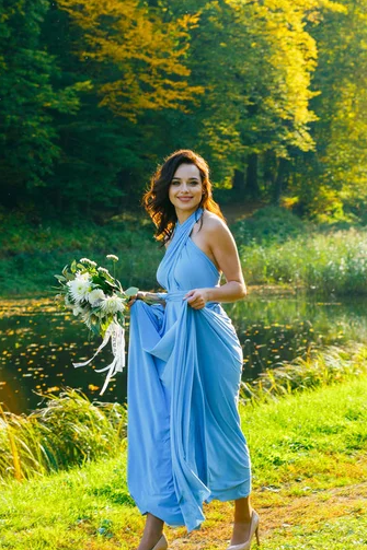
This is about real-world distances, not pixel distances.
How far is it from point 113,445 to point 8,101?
15.5m

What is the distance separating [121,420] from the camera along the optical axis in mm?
7909

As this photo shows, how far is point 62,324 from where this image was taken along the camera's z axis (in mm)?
16003

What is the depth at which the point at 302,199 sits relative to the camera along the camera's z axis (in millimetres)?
33899

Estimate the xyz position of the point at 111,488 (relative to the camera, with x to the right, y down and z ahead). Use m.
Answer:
(-0.46, 1.36, 5.66)

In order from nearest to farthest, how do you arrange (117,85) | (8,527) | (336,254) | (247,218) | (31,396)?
(8,527) < (31,396) < (336,254) < (117,85) < (247,218)

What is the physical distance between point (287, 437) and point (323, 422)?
0.56 m

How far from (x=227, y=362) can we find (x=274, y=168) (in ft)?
104

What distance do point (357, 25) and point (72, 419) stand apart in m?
27.7

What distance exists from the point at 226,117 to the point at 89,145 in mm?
4487

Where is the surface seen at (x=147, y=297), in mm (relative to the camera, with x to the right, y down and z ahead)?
(-186, 118, 4565)

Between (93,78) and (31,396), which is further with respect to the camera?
(93,78)

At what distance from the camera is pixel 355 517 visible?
4.85 m

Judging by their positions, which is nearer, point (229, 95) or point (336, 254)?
point (336, 254)

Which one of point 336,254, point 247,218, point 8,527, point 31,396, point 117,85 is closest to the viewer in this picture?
point 8,527

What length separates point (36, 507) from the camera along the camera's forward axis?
5.30 meters

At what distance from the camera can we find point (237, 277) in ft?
14.6

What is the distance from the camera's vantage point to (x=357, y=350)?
12.0m

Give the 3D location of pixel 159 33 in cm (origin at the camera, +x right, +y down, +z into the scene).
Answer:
(-67, -676, 2460)

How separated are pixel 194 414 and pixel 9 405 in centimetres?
606

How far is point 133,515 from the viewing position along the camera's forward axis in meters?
5.22

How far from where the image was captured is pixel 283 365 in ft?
38.8

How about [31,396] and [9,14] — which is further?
[9,14]
